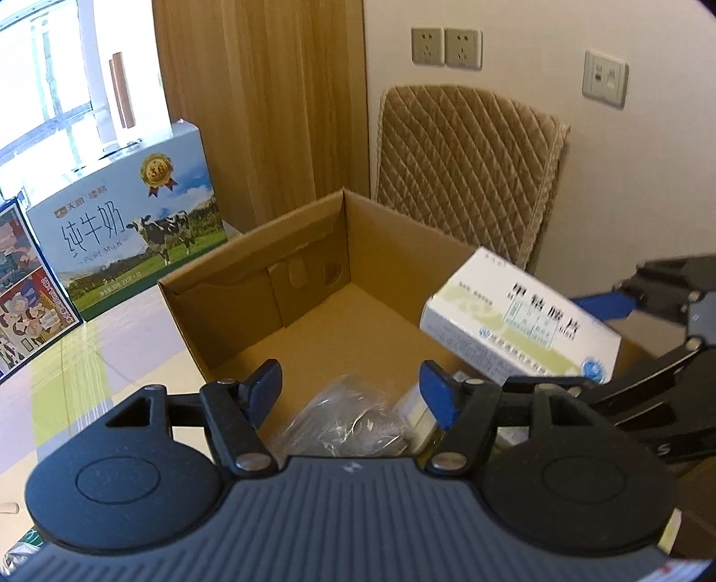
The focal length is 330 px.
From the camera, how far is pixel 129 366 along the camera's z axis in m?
0.329

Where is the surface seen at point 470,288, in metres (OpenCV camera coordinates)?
(0.068, 0.001, 0.185)

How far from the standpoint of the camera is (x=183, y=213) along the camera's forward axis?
0.416 m

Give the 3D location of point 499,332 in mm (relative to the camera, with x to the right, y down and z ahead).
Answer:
(78, 24, 164)

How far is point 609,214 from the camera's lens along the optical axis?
484 millimetres

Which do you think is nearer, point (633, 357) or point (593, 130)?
point (633, 357)

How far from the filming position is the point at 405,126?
25.80 inches

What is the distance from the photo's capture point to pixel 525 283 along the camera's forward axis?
0.614ft

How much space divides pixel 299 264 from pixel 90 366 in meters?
0.309

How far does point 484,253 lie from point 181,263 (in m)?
0.418

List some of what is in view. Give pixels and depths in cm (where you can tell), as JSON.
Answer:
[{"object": "cardboard box", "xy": [251, 269], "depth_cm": 30.1}, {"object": "clear plastic packet", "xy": [347, 414]}, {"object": "cartoon-printed carton", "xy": [27, 291]}]

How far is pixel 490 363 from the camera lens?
162 mm

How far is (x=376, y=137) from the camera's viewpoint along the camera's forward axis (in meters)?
0.797

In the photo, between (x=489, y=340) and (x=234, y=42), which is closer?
(x=489, y=340)

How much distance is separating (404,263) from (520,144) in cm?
38.1

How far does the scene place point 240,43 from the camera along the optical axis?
1.509 ft

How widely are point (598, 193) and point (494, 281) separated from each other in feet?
1.670

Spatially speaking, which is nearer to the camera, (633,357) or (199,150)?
(633,357)
